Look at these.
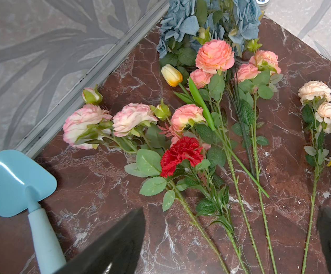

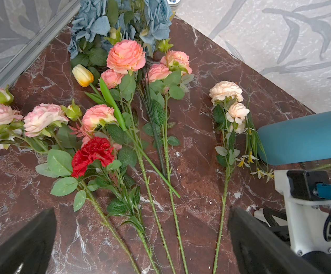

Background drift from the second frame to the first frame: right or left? Right.
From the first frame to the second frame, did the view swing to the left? No.
